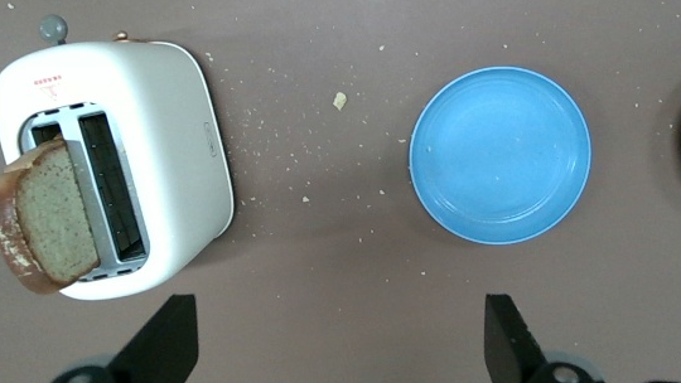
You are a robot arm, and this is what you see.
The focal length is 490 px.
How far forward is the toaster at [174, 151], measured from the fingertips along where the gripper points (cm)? For the fingertips to be even with the toaster at [174, 151], the arm must advance 27.2 cm.
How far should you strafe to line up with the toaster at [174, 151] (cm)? In the left-right direction, the toaster at [174, 151] is displaced from the claw by 16.7 cm left.
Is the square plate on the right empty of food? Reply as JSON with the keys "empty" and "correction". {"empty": true, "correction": "The plate is round, not square."}
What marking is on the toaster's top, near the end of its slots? Small red lettering
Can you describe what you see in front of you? A white toaster stands on the left of a brownish-grey surface, with a slice of bread at one of its slots. A round blue plate is on the right, and crumbs are scattered across the surface between them. Two black gripper fingers reach in from the bottom edge.
